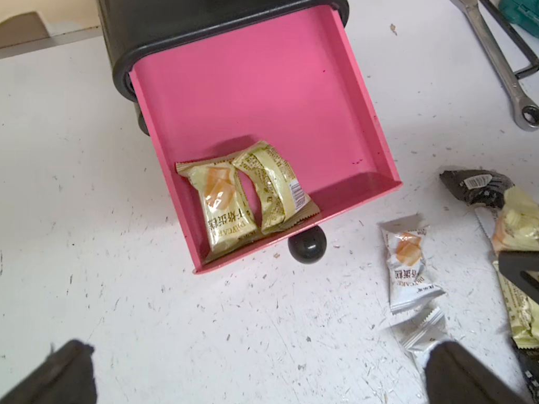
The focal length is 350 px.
Question: Would the black packet at pixel (476, 186) be in the half of this photo touching the neighbouring image if the neighbour went on the right?
Answer: yes

Question: In the camera's view, shifting the gripper which way, left or right, would narrow the sideways gap to the black packet at pixel (476, 186)?
Answer: right

